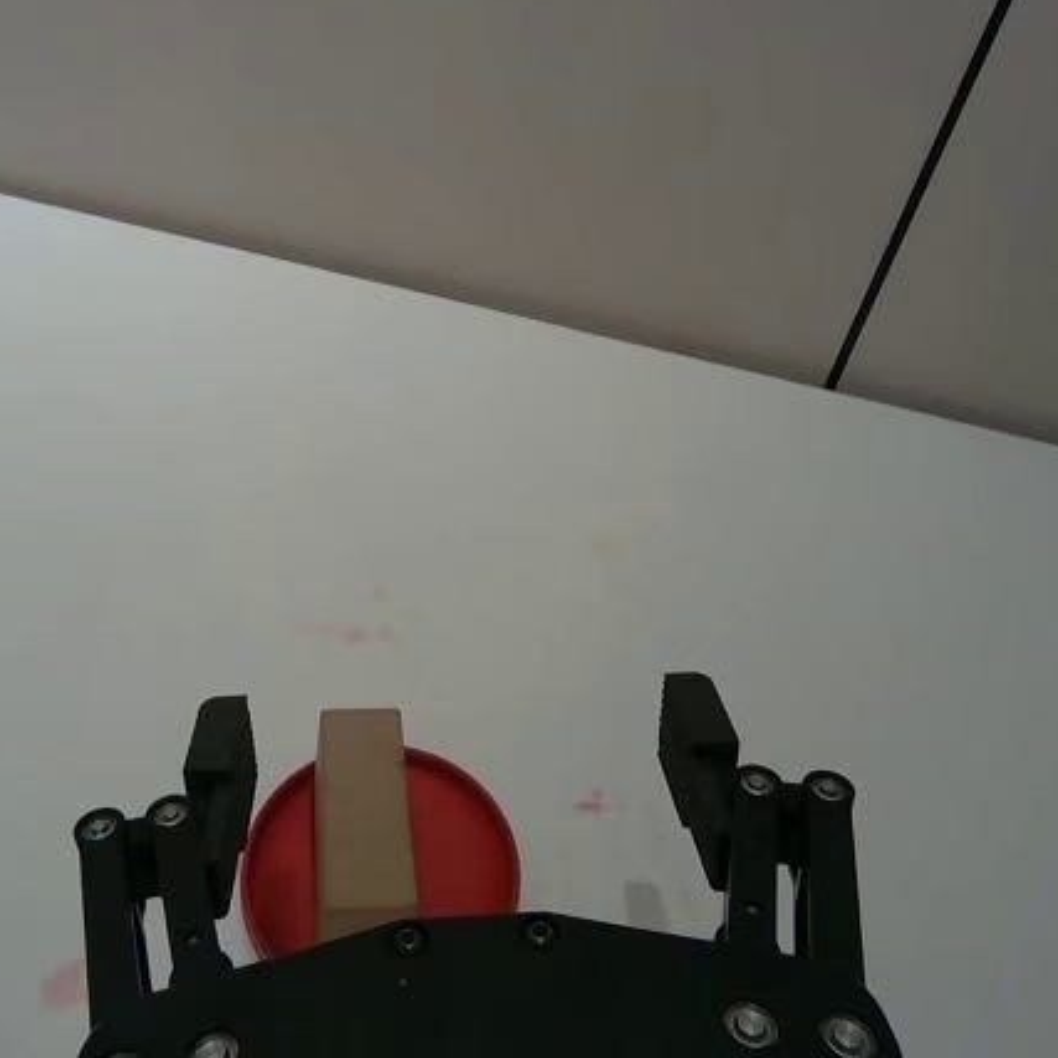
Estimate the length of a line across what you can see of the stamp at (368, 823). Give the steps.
True span ≈ 2.0 cm
Edges: (314, 825), (408, 822)
Span in the image = √((408 - 314)² + (825 - 822)²) = 94 px
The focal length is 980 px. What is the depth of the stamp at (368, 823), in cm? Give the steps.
Distance = focal length × true span / span in the image = 980 × 2.0 / 94 = 20.9 cm
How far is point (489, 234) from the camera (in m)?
0.42
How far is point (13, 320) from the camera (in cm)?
37.6
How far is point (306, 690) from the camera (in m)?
0.28
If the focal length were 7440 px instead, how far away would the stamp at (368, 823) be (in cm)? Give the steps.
Distance = focal length × true span / span in the image = 7440 × 2.0 / 94 = 158.3 cm
